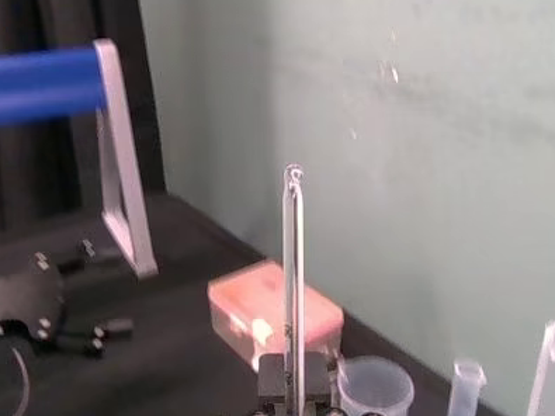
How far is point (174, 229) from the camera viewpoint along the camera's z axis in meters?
0.802

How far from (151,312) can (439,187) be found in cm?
44.8

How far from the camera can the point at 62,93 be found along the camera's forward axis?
61.1 cm

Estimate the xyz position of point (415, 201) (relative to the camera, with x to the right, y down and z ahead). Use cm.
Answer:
(21.1, -1.1, 86.3)

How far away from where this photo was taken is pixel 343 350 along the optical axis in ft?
1.872

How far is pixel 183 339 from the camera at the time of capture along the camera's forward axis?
0.583 meters

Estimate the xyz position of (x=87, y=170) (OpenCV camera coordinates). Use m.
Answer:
(-0.354, -0.070, 1.017)

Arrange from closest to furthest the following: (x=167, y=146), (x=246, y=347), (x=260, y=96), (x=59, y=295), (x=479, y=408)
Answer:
1. (x=59, y=295)
2. (x=479, y=408)
3. (x=246, y=347)
4. (x=260, y=96)
5. (x=167, y=146)

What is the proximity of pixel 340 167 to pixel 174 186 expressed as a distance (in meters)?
0.735

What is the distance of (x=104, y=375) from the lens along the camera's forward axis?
537mm

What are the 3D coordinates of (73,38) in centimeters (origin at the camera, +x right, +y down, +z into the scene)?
(-34.7, -28.8, 91.1)

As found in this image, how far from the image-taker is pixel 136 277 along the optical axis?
69.0cm

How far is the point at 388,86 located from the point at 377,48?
2.38 inches

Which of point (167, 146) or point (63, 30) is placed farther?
point (167, 146)

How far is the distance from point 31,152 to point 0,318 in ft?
2.461

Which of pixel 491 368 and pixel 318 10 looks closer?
pixel 491 368

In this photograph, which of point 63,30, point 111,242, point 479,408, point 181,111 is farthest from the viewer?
point 181,111

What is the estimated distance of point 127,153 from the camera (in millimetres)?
658

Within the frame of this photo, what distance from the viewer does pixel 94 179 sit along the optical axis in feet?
3.346

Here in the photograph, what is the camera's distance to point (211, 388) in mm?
521

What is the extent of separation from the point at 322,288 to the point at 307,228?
0.127 m

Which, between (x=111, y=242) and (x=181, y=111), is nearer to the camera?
(x=111, y=242)

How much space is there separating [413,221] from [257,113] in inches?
16.89
